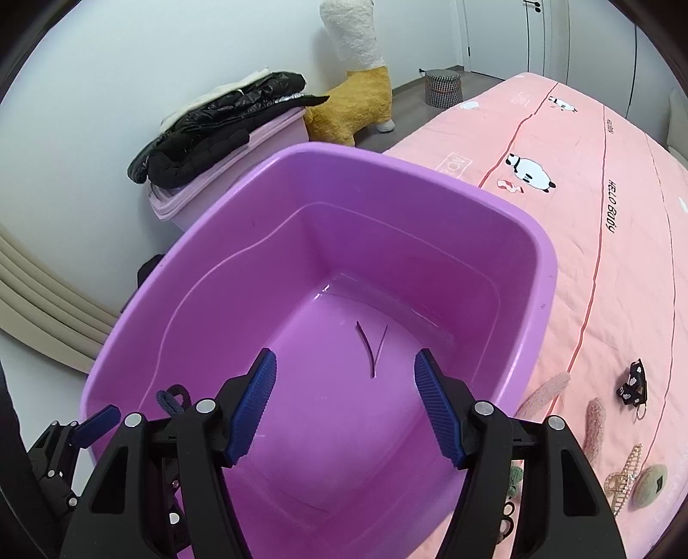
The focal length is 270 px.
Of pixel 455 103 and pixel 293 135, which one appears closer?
pixel 293 135

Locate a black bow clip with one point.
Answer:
(632, 385)

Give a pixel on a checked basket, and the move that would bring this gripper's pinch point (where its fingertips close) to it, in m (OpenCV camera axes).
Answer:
[443, 88], offset (0.650, -1.400, 1.148)

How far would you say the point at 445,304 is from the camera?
25.9 centimetres

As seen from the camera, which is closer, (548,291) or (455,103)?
(548,291)

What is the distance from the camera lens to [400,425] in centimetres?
25.8

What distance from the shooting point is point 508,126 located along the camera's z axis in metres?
0.455

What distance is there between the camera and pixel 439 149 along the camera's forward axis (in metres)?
0.449

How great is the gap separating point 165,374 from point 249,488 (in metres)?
0.172

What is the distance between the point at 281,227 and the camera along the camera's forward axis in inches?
10.24

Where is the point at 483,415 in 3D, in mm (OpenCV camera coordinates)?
(43, 38, 69)

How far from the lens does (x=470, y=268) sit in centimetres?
19.9

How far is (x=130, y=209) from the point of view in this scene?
93.3 cm

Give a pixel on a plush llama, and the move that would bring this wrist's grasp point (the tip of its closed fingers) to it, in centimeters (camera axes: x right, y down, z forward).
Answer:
(357, 86), offset (6.1, -112.8, 95.1)

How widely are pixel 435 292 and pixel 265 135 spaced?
83.7cm

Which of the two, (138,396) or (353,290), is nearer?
(138,396)

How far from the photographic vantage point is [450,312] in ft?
0.864

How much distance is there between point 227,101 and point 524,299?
106.8 cm

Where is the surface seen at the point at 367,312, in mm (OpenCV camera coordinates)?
(28, 23, 328)

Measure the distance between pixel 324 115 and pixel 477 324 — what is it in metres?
1.195

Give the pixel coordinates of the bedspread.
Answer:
(602, 258)
